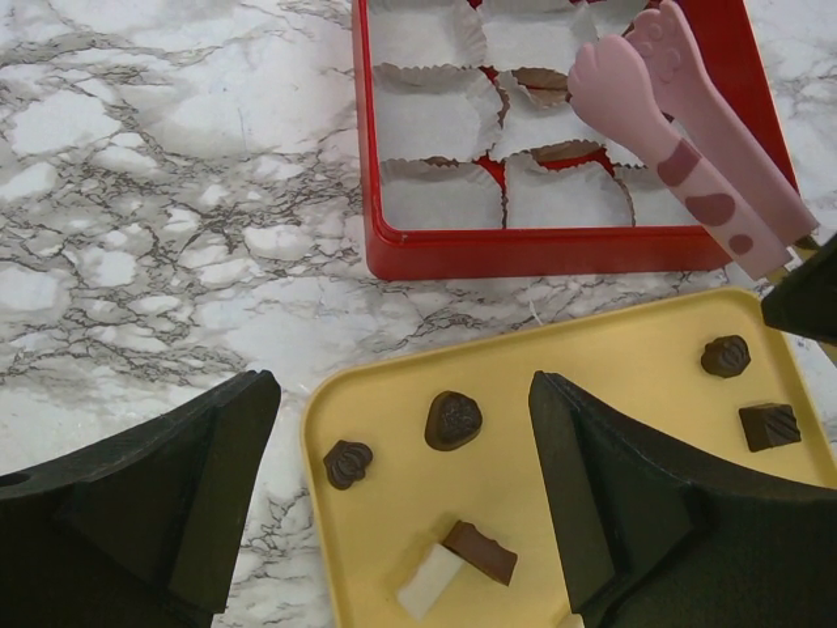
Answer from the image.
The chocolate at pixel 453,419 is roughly 2.9 cm across.
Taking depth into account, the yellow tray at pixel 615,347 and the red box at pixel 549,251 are 8.1 cm apart.
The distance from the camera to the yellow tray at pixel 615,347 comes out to 31.7 cm.
